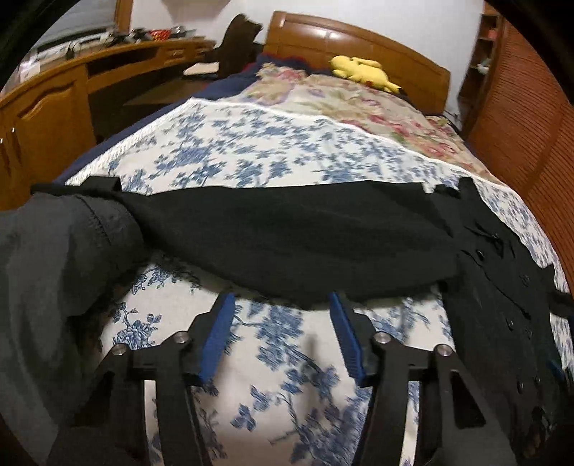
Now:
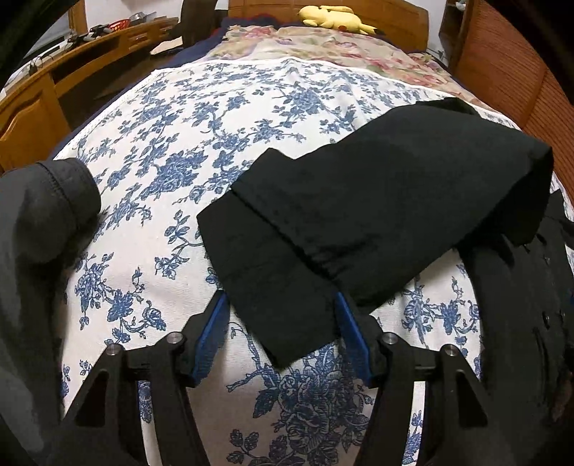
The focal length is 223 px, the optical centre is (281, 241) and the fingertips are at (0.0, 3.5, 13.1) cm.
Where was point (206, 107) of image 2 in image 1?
[249, 168]
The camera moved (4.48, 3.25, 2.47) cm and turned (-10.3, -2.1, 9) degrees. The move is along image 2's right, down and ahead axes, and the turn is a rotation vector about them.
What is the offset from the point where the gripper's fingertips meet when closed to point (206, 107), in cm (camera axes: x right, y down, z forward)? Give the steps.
In image 1: (249, 168)
Lens distortion: too large to triangulate
Depth: about 23.7 cm
Right of the camera: about -9.7 cm
Down from the camera: about -17.3 cm
Offset = (right, down, depth) - fingertips = (-9.7, -17.3, 23.7) - (0.0, 3.5, 13.1) = (-9.7, -20.8, 10.6) cm
Would closing now pinch that exact spot? no
